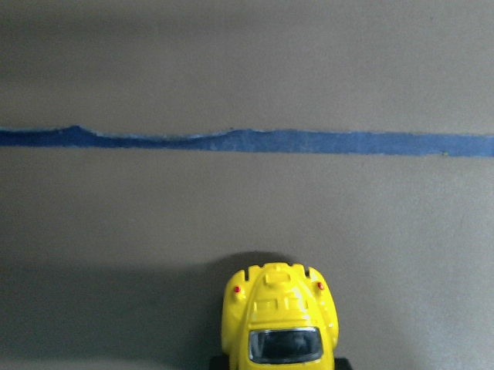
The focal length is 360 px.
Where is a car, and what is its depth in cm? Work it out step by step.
Location: (279, 316)
Edges: (222, 316), (336, 316)
Apparent size = 336 − 222 = 114 px
True size ≈ 4.4 cm
Depth = focal length × true size / apparent size = 360 × 4.4 / 114 = 13.9 cm
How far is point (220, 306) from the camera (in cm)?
16.3
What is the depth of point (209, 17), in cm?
14.5
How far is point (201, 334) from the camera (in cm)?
16.4
